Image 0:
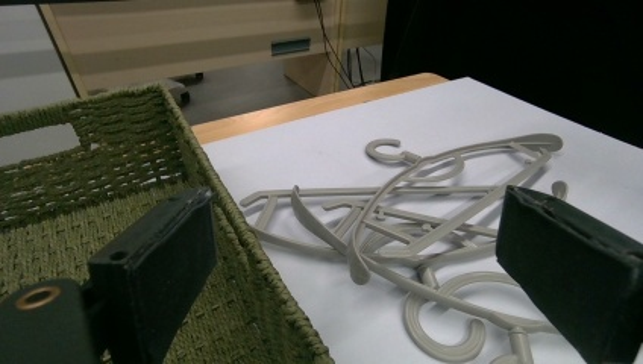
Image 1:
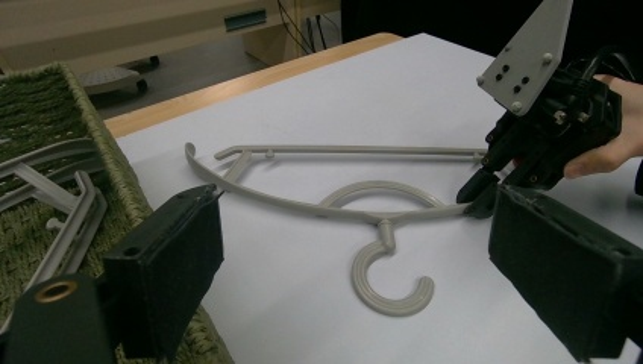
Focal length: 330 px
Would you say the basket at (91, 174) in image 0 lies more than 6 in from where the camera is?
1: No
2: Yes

2

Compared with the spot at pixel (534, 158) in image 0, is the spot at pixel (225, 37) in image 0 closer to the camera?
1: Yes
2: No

2

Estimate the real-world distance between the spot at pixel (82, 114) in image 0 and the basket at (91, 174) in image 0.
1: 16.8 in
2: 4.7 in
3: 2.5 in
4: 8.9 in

3

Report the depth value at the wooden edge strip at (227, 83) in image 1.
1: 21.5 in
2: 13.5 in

1

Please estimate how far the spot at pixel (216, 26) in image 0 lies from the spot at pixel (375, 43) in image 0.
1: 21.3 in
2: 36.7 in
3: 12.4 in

2

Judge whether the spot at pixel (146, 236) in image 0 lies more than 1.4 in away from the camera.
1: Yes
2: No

1

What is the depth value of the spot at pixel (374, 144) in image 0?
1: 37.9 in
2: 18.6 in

2

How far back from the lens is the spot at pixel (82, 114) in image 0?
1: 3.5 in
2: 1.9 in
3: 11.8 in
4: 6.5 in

3

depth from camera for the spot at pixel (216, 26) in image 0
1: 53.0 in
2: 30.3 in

1

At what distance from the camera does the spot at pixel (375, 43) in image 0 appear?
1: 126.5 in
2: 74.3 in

2

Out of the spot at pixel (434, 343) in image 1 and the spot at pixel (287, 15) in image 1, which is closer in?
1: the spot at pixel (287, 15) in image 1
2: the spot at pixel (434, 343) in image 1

2

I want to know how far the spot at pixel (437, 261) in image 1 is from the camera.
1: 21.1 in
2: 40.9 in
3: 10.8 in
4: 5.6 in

3

